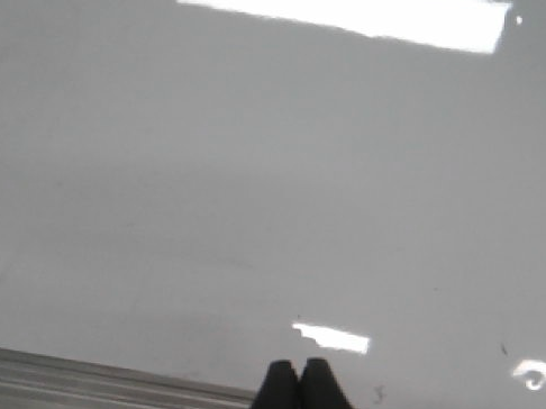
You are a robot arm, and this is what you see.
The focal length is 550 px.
Input: How does the arm need to move the fingertips, in the gripper frame, to reach the spot seen at (276, 158)? No need to be exact. Tell me briefly.
Output: Estimate: 1 cm left, 4 cm up and 6 cm forward.
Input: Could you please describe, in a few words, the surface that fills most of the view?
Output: A smooth, shiny, pale grey surface
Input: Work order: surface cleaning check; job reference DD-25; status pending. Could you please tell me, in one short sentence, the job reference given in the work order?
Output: The job reference is DD-25.
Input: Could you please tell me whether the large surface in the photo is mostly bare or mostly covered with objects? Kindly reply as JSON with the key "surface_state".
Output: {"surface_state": "mostly bare"}
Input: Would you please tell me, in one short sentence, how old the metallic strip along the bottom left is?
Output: I'm sorry, but the photo can't show how old the metallic strip is.
